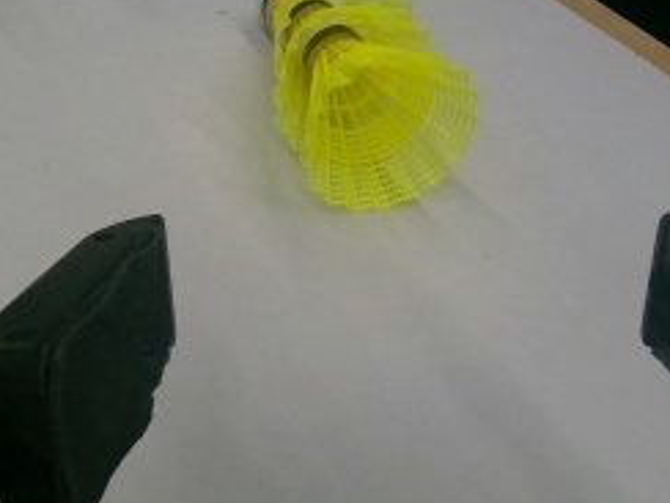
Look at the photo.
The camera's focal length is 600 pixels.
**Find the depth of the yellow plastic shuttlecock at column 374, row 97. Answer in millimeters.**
I'd say 228 mm.

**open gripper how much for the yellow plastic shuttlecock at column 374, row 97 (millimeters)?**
Looks like 74 mm.

